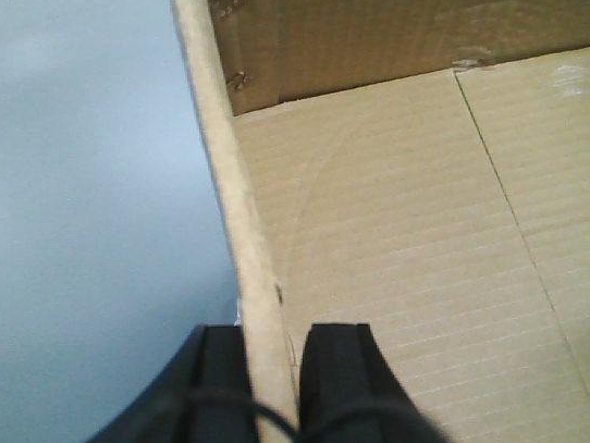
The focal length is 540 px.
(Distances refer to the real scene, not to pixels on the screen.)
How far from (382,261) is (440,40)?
0.444ft

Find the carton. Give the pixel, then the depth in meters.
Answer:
(406,242), 0.310 meters

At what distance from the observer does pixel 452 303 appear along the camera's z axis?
0.298 meters

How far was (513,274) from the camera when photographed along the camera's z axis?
305 mm

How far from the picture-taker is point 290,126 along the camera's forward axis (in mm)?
331

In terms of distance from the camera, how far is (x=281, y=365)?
99 mm

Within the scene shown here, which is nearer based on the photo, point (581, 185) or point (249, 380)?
point (249, 380)

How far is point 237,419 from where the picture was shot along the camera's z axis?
8.4cm

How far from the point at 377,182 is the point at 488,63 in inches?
4.42

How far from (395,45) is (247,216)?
0.235 meters

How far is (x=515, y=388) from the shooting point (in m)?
0.283

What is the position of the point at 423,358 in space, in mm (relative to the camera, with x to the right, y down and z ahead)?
(67, 71, 286)

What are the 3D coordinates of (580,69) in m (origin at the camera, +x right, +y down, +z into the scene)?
(0.181, -0.097, 0.349)

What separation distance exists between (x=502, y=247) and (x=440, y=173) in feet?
0.181

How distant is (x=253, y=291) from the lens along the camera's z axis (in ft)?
0.356

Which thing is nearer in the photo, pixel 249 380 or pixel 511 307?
pixel 249 380

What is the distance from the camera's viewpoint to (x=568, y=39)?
0.341 meters
